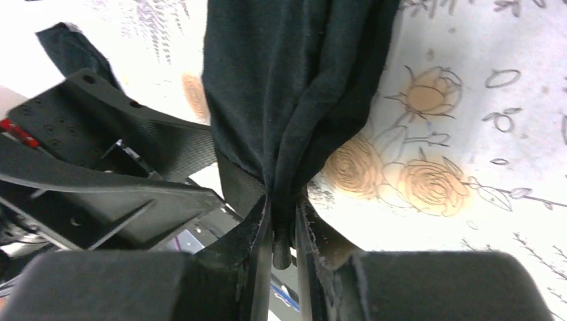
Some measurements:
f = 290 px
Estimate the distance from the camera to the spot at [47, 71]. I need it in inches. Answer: About 21.2 in.
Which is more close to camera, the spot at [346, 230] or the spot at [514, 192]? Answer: The spot at [514, 192].
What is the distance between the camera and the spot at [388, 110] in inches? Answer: About 4.6 in.
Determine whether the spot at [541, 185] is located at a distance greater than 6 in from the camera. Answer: No.
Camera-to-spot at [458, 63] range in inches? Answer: About 3.6 in.
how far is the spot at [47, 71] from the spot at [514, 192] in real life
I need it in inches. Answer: About 28.0 in.
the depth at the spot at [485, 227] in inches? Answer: About 4.3 in.
